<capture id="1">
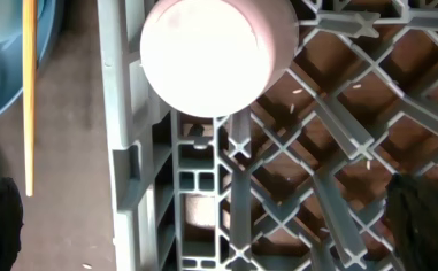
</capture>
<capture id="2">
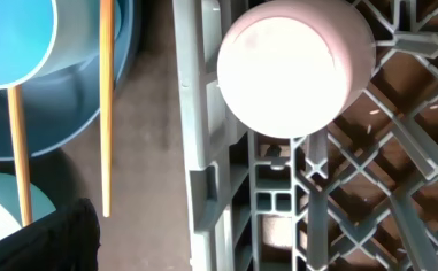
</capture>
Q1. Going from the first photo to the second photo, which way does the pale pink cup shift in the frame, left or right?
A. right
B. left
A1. A.

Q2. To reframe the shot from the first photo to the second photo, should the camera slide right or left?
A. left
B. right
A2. A.

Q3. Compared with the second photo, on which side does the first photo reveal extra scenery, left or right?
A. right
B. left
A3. A.

